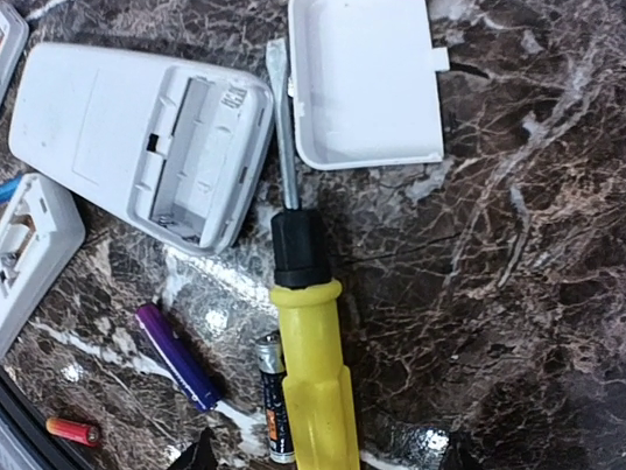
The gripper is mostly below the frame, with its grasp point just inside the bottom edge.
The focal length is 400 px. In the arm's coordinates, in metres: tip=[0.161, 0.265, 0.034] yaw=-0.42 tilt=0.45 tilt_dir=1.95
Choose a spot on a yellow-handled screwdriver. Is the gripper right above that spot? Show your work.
Yellow-handled screwdriver: pixel (318, 397)
Where the gripper would land: (336, 448)
Error right in the image: about -0.004 m
Error up in the image: about 0.016 m
Image right, in the arm's axes = (cos(yaw), sin(yaw)) = (cos(-0.42), sin(-0.42)) = (0.913, -0.408)
Image up, in the arm's axes = (-sin(yaw), cos(yaw)) = (0.408, 0.913)
Move = error right * image right + error up * image up = -0.004 * (0.913, -0.408) + 0.016 * (0.408, 0.913) = (0.003, 0.016) m
New position = tip + move = (0.161, 0.265) + (0.003, 0.016) = (0.164, 0.281) m
Distance to move = sqrt(0.003^2 + 0.016^2) = 0.016 m
Lined up (within 0.02 m)? 0.016 < 0.02, so yes
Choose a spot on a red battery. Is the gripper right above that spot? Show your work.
Red battery: pixel (85, 434)
Where the gripper would land: (336, 448)
Error right in the image: about -0.129 m
Error up in the image: about -0.038 m (measured in the arm's xy plane; from this camera angle, the point appears above the landing spot)
Image right, in the arm's axes = (cos(yaw), sin(yaw)) = (cos(-0.42), sin(-0.42)) = (0.913, -0.408)
Image up, in the arm's axes = (-sin(yaw), cos(yaw)) = (0.408, 0.913)
Move = error right * image right + error up * image up = -0.129 * (0.913, -0.408) + (-0.038) * (0.408, 0.913) = (-0.133, 0.018) m
New position = tip + move = (0.161, 0.265) + (-0.133, 0.018) = (0.028, 0.283) m
Distance to move = sqrt((-0.133)^2 + 0.018^2) = 0.134 m
Lined up (within 0.02 m)? 0.134 >= 0.02, so no
